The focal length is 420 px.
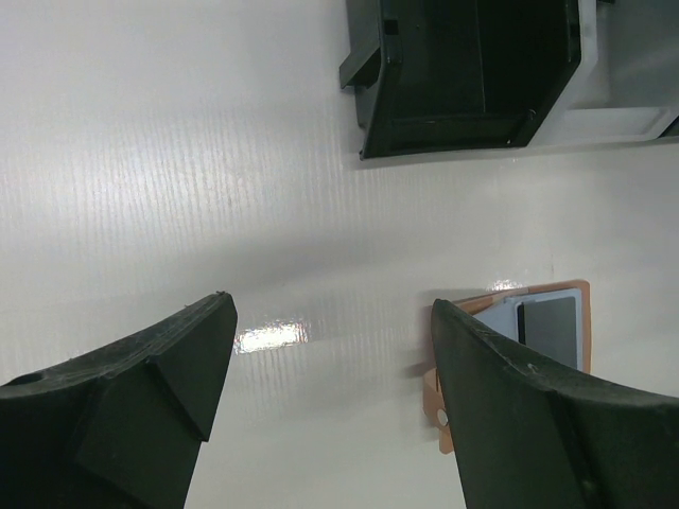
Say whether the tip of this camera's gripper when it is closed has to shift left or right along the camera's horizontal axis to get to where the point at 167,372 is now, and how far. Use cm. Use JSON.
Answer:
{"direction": "left", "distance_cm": 3.6}

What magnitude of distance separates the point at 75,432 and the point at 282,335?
21.2 centimetres

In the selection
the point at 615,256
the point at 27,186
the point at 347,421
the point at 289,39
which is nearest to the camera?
the point at 27,186

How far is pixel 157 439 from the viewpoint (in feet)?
0.295

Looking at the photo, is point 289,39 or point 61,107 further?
point 289,39

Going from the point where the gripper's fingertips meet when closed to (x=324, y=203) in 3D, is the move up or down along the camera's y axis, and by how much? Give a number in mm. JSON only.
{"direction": "up", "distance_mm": 53}

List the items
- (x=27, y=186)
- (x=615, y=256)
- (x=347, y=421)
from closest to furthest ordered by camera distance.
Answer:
1. (x=27, y=186)
2. (x=347, y=421)
3. (x=615, y=256)

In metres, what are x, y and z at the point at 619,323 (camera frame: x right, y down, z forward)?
(0.239, 0.057, 0.357)

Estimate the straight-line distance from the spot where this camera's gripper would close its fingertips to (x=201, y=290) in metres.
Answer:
0.137

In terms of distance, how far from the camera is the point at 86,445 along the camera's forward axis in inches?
2.58

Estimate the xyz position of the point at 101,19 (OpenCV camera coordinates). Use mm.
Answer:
(-136, -134, 230)

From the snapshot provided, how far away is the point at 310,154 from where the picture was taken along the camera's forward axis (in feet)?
0.884

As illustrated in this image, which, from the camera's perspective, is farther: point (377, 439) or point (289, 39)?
point (377, 439)

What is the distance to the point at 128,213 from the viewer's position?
0.795ft

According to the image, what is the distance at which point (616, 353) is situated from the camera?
35.9cm

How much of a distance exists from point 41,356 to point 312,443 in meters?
0.175

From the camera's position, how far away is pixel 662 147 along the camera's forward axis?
35.5 cm

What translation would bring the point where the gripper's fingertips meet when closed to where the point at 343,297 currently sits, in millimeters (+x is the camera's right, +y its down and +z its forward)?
(4, 10, 134)

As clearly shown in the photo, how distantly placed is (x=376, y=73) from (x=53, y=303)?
0.742 ft

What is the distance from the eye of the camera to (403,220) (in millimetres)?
292

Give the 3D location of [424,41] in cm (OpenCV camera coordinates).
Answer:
(5.5, -14.7, 28.0)

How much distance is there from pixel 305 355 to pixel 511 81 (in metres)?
0.227

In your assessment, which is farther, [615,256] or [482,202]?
[615,256]

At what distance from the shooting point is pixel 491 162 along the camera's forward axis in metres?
0.308

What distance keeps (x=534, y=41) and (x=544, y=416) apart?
257 mm

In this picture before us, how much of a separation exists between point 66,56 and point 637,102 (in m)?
0.387

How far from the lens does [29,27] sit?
0.726ft
